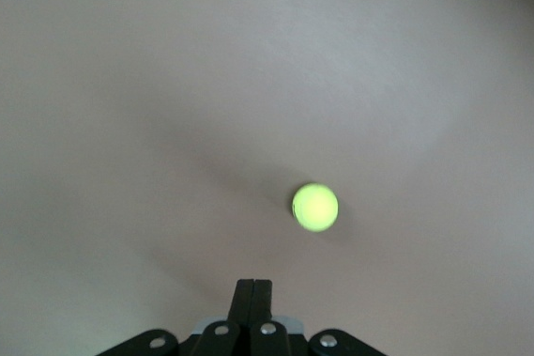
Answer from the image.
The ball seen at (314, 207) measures 6.8cm across.
